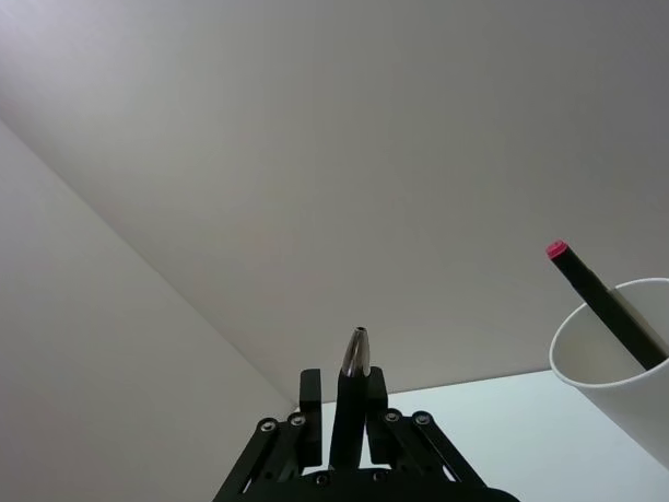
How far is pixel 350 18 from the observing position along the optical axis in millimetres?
323

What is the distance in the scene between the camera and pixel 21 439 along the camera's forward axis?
2.053 ft

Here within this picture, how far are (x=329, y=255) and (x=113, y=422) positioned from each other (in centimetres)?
48.4

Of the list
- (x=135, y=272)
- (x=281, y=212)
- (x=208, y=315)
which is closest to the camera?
(x=281, y=212)

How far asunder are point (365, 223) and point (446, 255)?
9.0 centimetres

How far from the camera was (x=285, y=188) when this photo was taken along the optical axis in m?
0.490

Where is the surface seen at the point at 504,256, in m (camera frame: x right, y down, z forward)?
(0.154, 0.005, 0.392)

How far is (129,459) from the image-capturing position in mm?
693

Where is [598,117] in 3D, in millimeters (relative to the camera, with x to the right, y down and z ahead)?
(171, -87, 279)

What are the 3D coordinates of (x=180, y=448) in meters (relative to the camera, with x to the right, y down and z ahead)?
(-0.268, 0.346, 0.741)

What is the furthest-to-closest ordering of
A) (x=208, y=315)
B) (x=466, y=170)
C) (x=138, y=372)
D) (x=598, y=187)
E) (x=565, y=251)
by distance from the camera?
(x=208, y=315), (x=138, y=372), (x=466, y=170), (x=598, y=187), (x=565, y=251)

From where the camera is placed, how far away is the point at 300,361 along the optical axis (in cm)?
77.8

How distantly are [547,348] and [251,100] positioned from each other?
0.390 meters

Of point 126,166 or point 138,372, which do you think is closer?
point 126,166

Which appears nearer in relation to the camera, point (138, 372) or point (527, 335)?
point (527, 335)

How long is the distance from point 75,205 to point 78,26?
1.231 feet

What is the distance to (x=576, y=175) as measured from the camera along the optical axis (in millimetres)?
311

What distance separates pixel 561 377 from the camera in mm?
260

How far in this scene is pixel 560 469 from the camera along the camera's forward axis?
1.150 ft

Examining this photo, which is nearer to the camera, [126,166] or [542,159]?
[542,159]

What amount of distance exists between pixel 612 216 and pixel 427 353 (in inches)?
11.72

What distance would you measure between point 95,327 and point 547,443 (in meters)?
0.695

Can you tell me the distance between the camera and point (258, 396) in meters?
0.847
